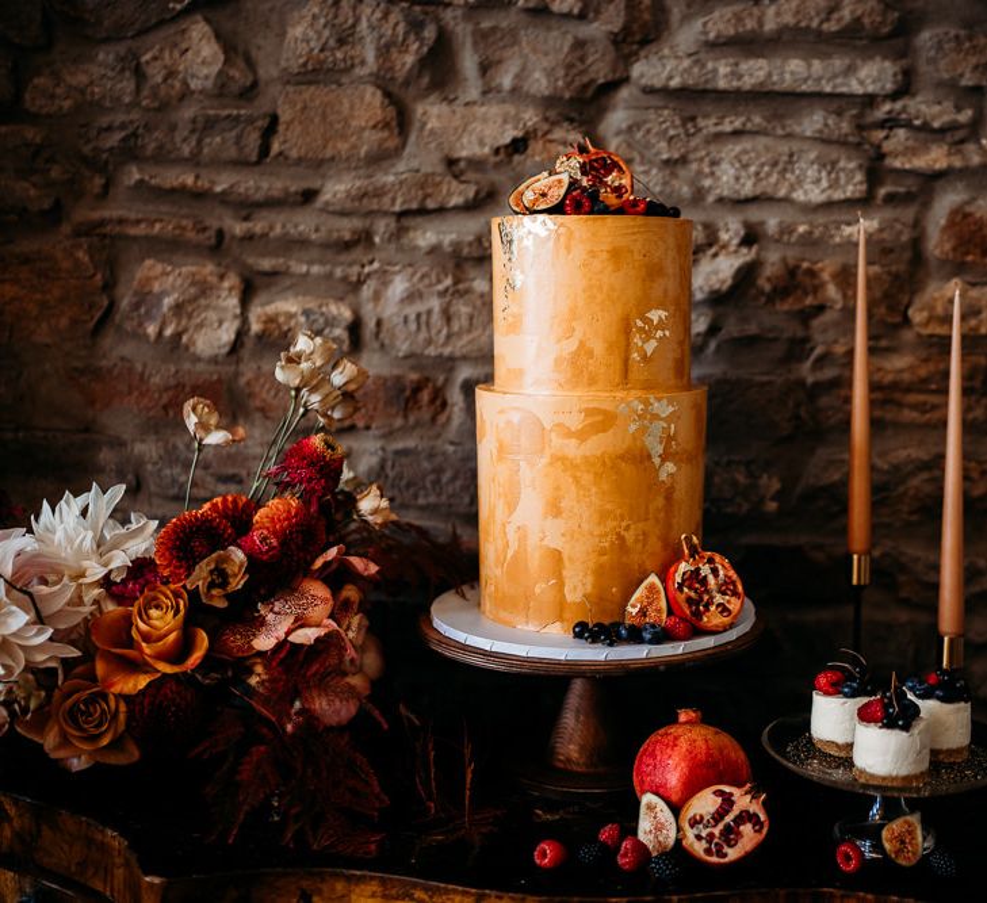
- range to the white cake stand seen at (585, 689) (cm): 129.7
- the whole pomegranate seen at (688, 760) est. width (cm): 7.9
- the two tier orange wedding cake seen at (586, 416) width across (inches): 6.9
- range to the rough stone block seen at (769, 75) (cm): 145.1
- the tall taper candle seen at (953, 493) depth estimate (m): 1.262
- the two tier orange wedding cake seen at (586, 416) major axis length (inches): 13.7
